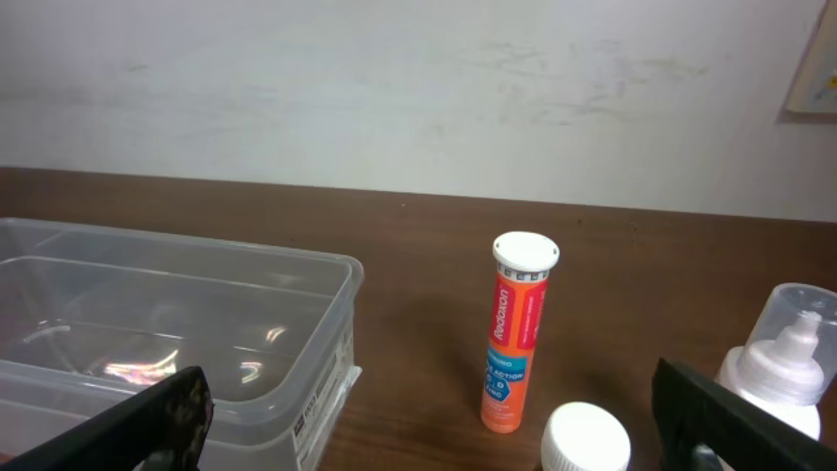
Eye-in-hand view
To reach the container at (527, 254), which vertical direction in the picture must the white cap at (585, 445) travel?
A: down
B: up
B
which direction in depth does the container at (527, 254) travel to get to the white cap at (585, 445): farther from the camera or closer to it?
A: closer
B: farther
A
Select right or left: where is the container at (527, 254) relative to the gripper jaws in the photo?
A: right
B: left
A
